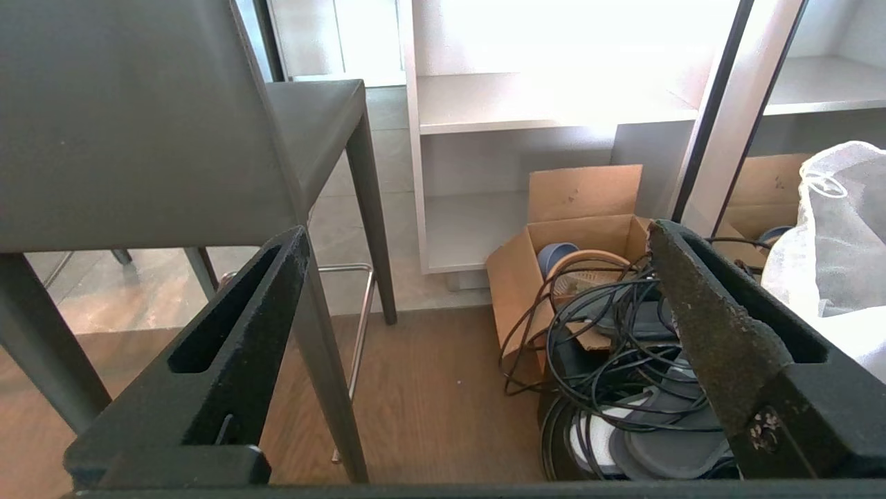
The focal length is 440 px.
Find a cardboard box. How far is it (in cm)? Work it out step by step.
Location: (583, 198)
Opposite edges: (488, 277), (639, 181)
Span in pixels = √((639 - 488)² + (277 - 181)²) = 179 px
Real span ≈ 35.7 cm
Depth = focal length · real span / span in pixels = 440 · 35.7 / 179 = 87.8 cm
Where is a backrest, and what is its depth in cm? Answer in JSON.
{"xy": [142, 156], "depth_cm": 35.1}
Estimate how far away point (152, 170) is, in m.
0.359
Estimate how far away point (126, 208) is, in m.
0.378
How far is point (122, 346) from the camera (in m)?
0.998
